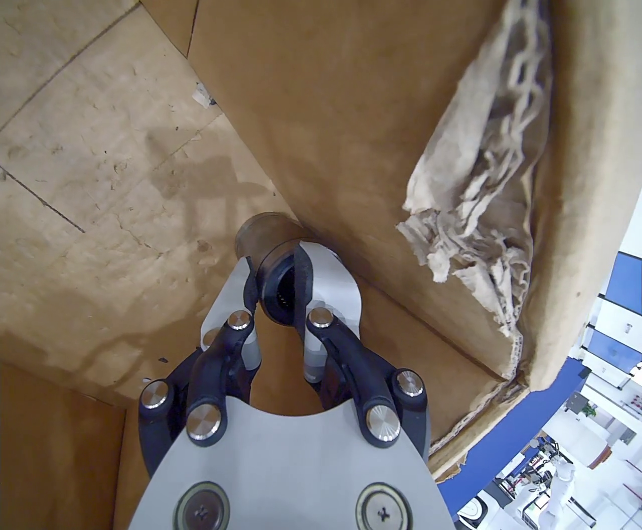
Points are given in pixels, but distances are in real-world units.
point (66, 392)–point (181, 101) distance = 22.1 cm
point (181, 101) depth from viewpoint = 13.4 cm
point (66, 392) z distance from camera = 17.2 cm
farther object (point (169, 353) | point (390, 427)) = point (169, 353)
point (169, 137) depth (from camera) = 13.9 cm
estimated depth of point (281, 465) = 6.1 cm
